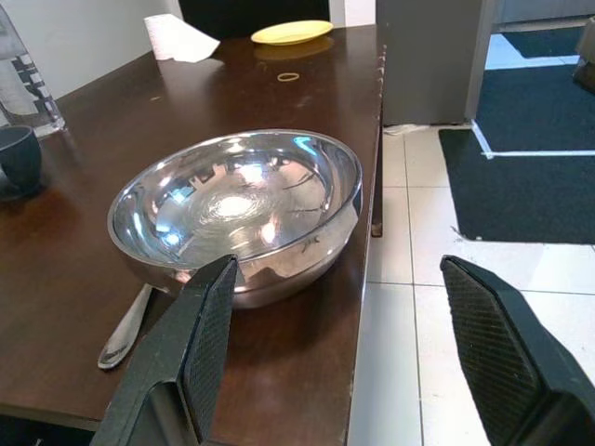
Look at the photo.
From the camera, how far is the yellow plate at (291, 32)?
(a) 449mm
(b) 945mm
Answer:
(b)
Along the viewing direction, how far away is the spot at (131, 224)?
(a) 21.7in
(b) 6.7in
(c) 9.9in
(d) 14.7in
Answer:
(c)
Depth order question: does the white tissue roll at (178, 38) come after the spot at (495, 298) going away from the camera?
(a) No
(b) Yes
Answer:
(b)
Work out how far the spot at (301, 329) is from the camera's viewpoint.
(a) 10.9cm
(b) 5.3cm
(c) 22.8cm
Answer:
(c)
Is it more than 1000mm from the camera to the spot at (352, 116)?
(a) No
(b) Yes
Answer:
(a)
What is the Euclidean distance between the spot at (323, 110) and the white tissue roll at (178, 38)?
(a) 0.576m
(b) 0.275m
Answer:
(a)
